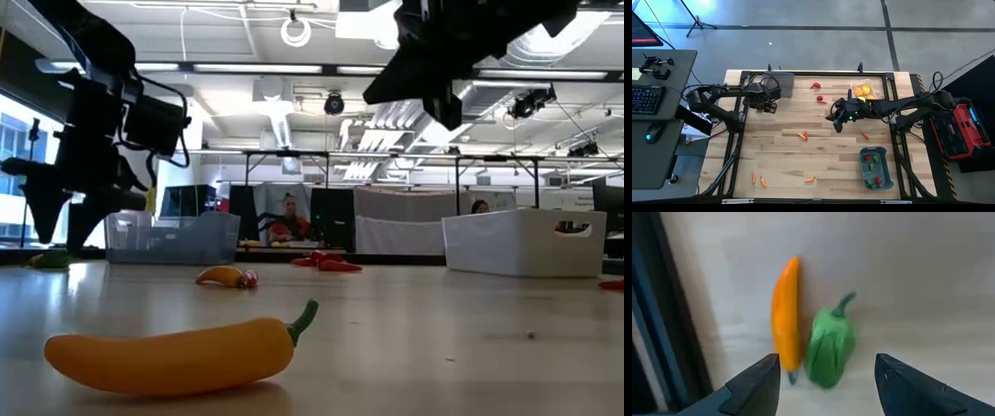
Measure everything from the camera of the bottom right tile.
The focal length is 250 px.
Of the spot at pixel column 694, row 387 and the green pepper near column 830, row 346, the one farther from the camera is the spot at pixel column 694, row 387.
Measured from the camera, the spot at pixel column 715, row 275 is 6 inches away.
The picture puts the spot at pixel column 923, row 254 at a depth of 4 inches.
The segment joining the spot at pixel column 923, row 254 and the green pepper near column 830, row 346 has a length of 2 inches.
Going straight from the spot at pixel column 937, row 395 to the spot at pixel column 966, row 243 covers 3 inches.
The depth offset of the spot at pixel column 671, row 242 relative to the spot at pixel column 937, row 395 is 3 inches.
